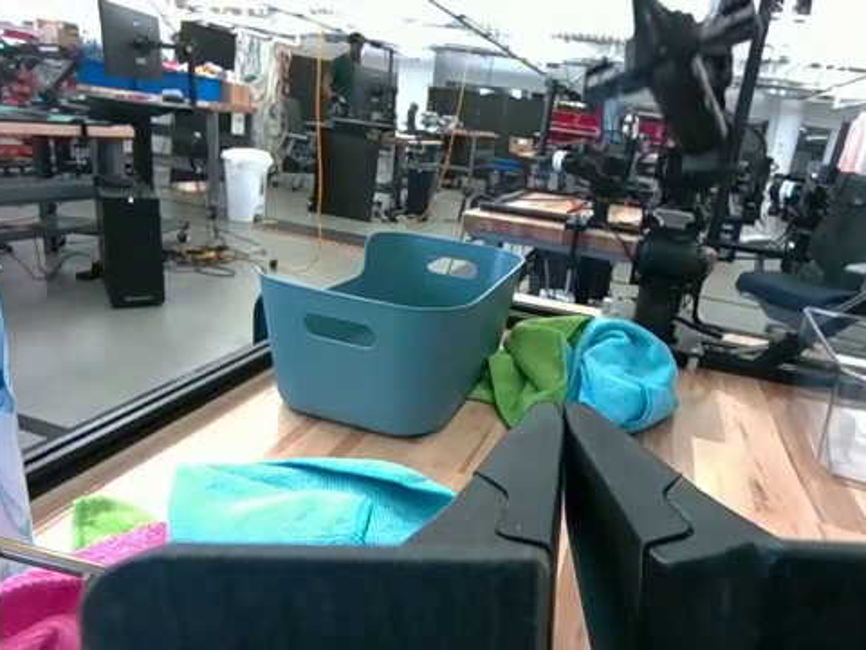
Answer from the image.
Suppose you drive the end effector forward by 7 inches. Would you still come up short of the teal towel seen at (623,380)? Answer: yes
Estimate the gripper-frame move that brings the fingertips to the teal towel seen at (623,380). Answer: In the end effector's own frame, reaching the teal towel seen at (623,380) takes a move of 3.6 inches to the right, 6.8 inches down and 15.6 inches forward.
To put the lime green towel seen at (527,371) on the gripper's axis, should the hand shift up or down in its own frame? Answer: In the end effector's frame, the vertical direction toward the lime green towel seen at (527,371) is down.
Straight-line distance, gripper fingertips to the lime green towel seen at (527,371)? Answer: From the fingertips, the distance to the lime green towel seen at (527,371) comes to 17.4 inches.
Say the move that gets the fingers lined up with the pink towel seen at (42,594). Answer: For a straight-on approach to the pink towel seen at (42,594), shift the end effector 7.2 inches to the left and 4.3 inches down.
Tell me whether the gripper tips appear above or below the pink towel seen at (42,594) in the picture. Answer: The gripper tips appear above the pink towel seen at (42,594) in the picture.
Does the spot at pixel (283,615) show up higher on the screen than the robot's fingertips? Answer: No.
